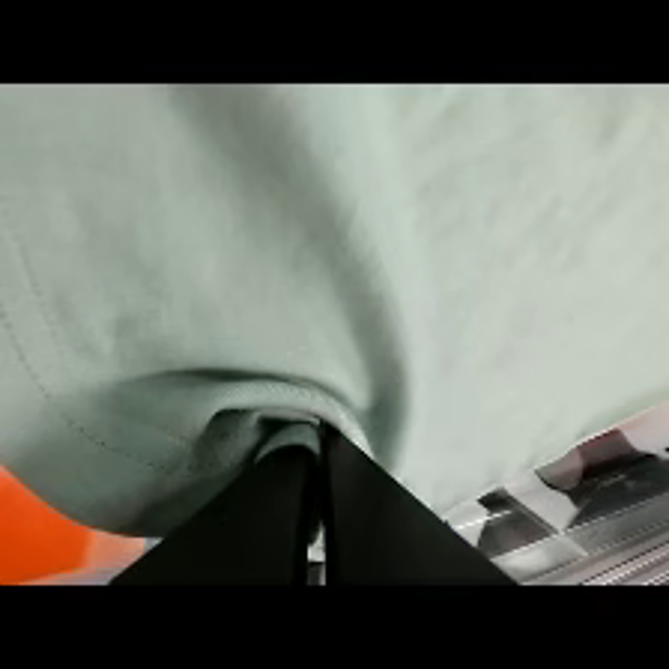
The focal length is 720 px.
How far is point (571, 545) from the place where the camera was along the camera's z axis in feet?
1.318

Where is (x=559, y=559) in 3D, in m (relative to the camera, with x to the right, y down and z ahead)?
(0.141, 0.122, 0.407)

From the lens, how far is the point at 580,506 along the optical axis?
0.388 metres

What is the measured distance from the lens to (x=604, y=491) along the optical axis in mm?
393

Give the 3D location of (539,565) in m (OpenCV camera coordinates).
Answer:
(0.126, 0.122, 0.396)

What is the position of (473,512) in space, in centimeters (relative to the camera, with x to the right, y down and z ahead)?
(7.6, 7.9, 33.9)

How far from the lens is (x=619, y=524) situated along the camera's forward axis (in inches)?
16.54

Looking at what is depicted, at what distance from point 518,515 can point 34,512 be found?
0.253m

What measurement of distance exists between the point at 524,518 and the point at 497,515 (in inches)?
0.91

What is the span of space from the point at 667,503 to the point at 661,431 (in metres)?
0.070

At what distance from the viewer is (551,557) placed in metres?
0.399

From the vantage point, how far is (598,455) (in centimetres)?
37.2

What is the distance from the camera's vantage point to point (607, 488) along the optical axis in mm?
394

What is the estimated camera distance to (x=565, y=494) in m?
0.376

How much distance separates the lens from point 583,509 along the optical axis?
0.391 meters
